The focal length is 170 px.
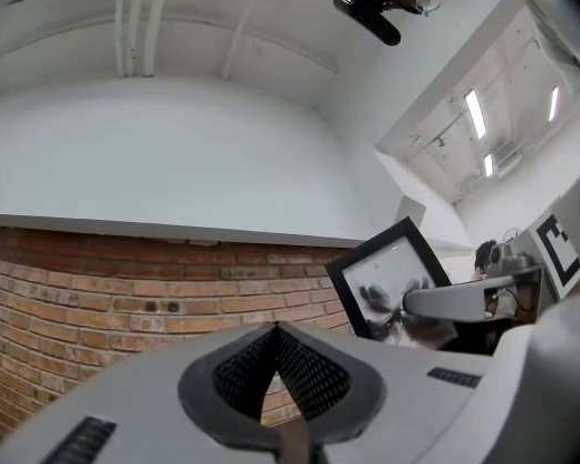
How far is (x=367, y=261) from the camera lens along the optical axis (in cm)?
17.7

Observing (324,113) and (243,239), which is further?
(324,113)

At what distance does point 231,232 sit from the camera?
21.31 inches

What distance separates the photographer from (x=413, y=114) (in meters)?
0.952

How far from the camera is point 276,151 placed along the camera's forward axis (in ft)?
2.905

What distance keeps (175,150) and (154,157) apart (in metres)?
0.098

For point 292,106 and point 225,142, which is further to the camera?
point 292,106

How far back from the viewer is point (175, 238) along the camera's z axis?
0.497 metres

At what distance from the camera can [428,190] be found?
2.694 m

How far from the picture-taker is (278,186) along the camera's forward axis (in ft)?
2.414

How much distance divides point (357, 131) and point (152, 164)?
1.506 meters

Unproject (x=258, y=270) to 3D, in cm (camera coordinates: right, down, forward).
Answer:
(-12.5, 15.3, 64.4)

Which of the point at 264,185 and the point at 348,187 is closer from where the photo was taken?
the point at 264,185

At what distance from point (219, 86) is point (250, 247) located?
1.424 meters

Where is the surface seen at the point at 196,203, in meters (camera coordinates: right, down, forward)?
(-0.311, -0.098, 0.510)

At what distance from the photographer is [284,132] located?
1062 millimetres

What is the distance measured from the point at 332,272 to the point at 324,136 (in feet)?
4.863

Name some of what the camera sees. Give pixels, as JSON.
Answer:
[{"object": "brick wall", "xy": [85, 308]}]
